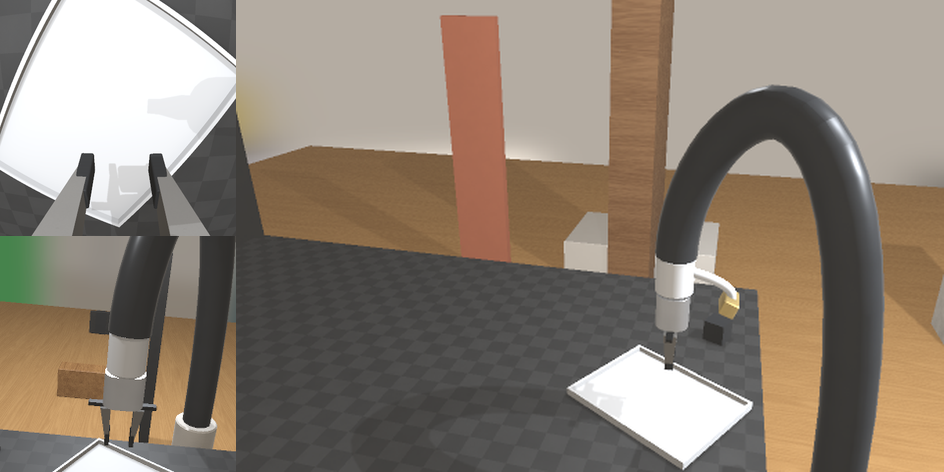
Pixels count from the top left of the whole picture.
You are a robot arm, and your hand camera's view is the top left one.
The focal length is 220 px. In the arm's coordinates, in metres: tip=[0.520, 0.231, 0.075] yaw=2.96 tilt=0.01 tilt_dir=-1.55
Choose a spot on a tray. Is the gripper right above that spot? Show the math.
Tray: pixel (110, 93)
Going straight down, the gripper lands at: (122, 105)
Gap right in the picture ≈ -0.010 m
Gap up in the picture ≈ 0.011 m
Picture right, in the arm's axes = (cos(yaw), sin(yaw)) = (cos(2.96), sin(2.96)) = (-0.984, 0.181)
Picture up, in the arm's axes = (-sin(yaw), cos(yaw)) = (-0.181, -0.984)
Move = gap right · picture right + gap up · picture up = -0.010 · (-0.984, 0.181) + 0.011 · (-0.181, -0.984) = (0.008, -0.013) m
Goal = tip + move = (0.520, 0.231) + (0.008, -0.013) = (0.528, 0.218) m
Length of the move = √(0.008² + (-0.013)²) = 0.015 m
Lined up (within 0.02 m)? 0.015 < 0.02, so yes
